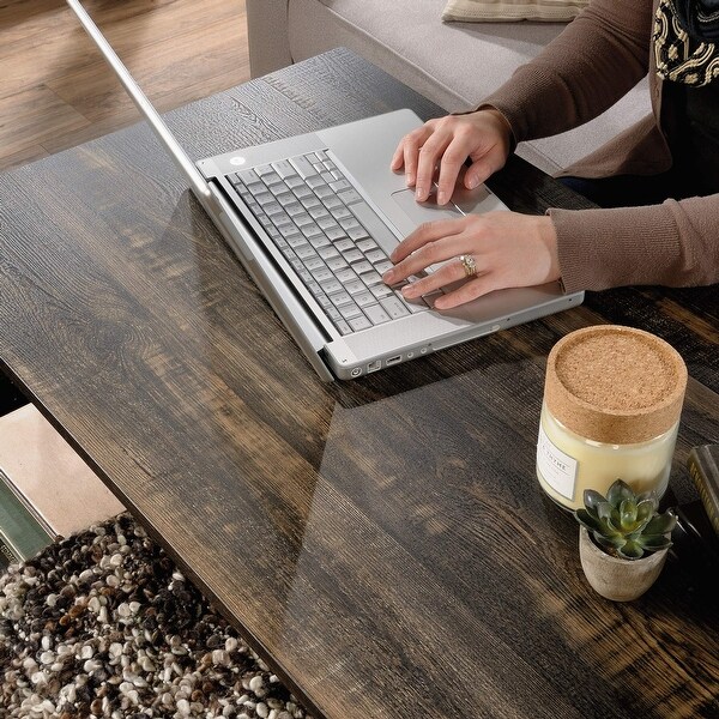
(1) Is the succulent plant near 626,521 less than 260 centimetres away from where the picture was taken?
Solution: yes
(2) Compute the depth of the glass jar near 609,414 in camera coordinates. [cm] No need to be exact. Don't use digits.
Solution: one hundred fourteen centimetres
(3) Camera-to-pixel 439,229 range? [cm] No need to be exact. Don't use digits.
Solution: one hundred forty-five centimetres
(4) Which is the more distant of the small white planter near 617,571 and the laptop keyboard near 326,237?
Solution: the laptop keyboard
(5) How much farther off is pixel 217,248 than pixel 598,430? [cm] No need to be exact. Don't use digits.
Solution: thirty-eight centimetres
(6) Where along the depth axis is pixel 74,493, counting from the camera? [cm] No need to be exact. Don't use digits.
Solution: one hundred sixty-seven centimetres
